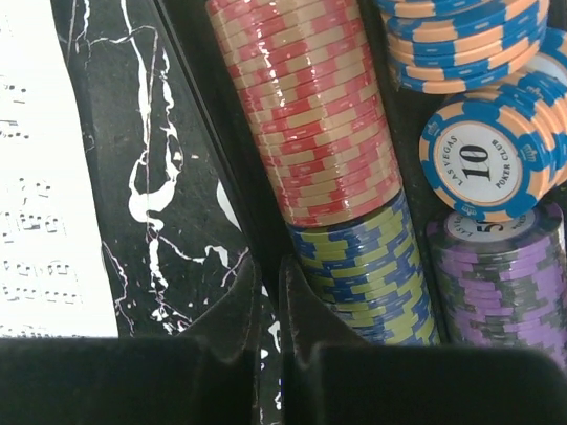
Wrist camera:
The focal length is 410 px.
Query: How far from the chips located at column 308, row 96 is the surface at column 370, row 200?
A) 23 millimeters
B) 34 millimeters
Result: B
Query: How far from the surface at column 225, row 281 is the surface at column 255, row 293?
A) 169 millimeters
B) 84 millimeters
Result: B
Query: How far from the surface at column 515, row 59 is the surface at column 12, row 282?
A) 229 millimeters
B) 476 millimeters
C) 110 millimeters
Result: A
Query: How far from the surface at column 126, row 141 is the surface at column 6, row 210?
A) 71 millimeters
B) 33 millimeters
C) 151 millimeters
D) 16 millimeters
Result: A
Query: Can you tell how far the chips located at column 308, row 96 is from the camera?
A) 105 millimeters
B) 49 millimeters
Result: A
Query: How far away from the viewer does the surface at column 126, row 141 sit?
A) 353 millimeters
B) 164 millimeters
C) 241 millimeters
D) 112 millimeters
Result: B
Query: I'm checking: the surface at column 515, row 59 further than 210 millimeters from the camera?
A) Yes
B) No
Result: B
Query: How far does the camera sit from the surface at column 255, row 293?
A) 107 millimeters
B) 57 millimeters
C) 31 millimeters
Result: A
